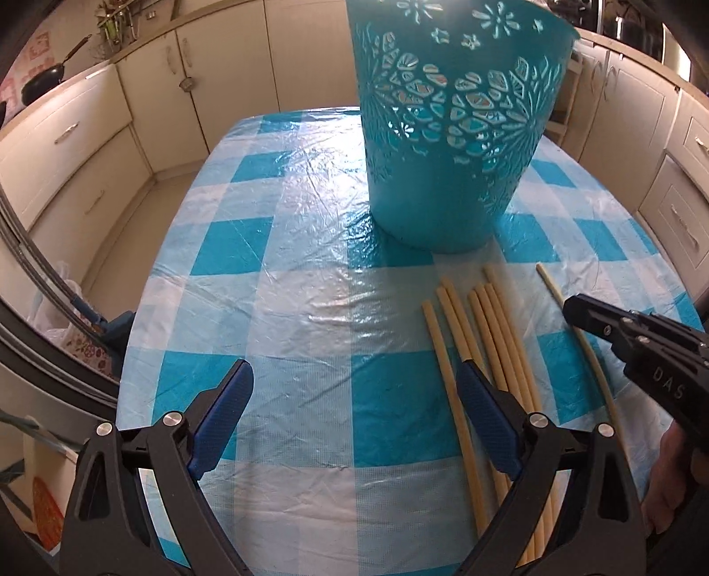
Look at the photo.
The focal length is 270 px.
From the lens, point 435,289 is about 0.157 metres away.
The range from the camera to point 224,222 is 0.198 metres.
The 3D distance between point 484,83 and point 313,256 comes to 0.140 metres.
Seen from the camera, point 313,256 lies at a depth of 0.174 metres.
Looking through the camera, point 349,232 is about 0.187 metres away.
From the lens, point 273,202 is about 0.210 metres away.
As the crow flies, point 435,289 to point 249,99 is 1.108 metres.
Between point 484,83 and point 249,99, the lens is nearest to point 484,83.
